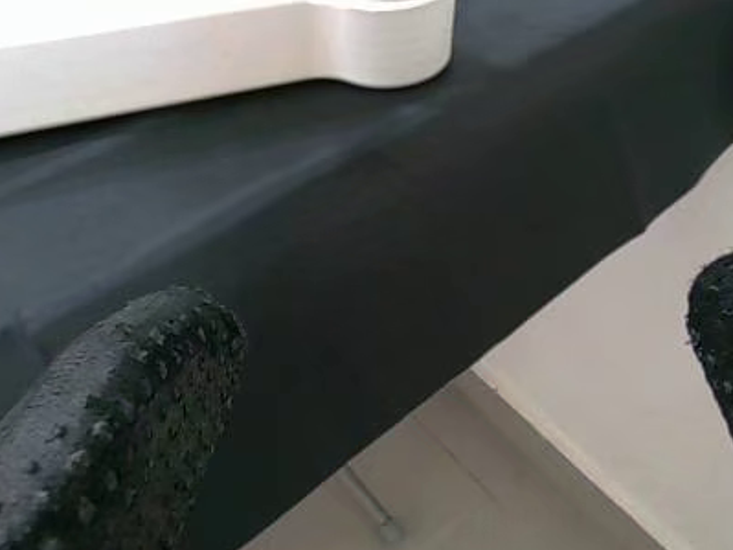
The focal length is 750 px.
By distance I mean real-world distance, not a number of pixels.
<question>So how far is point column 291, row 205 from point column 124, row 293?</question>
<answer>Roughly 6.4 cm.</answer>
<question>How far apart, point to point, are point column 122, row 405 and point column 320, row 223?</question>
<answer>Roughly 20.3 cm.</answer>
<question>What's the range from the camera to point column 124, row 293?</question>
<answer>Roughly 24.9 cm.</answer>
<question>I'd like to know the distance between point column 2, row 98 and point column 451, row 137.</question>
<answer>Roughly 17.7 cm.</answer>
